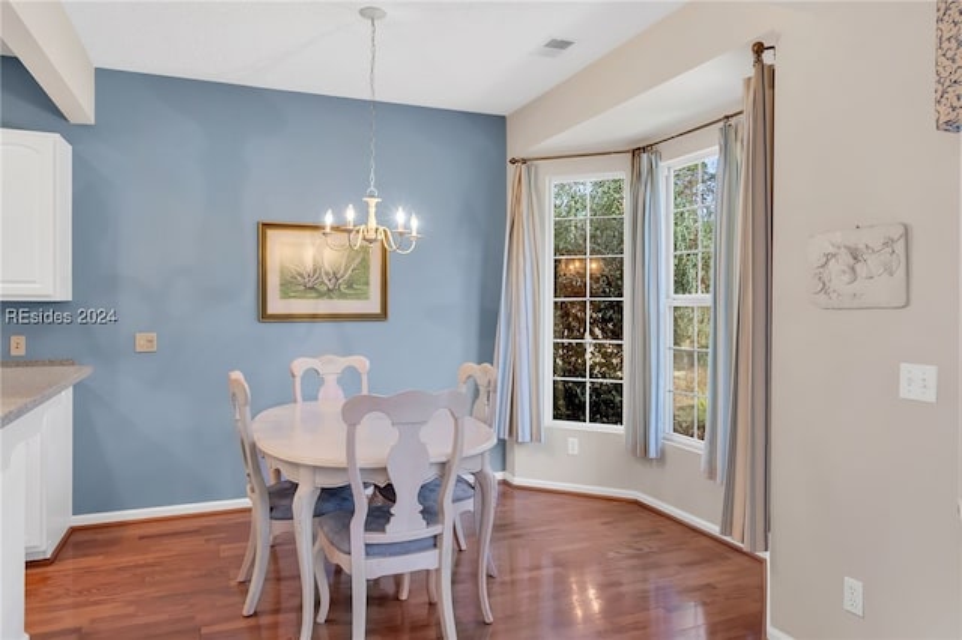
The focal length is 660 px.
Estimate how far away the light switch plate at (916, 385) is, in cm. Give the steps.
Edge pixels: (918, 363), (918, 401)
Actual size ≈ 11.9 cm
Apparent size = 401 - 363 = 38 px
Distance = focal length * actual size / apparent size = 660 * 11.9 / 38 = 206.7 cm
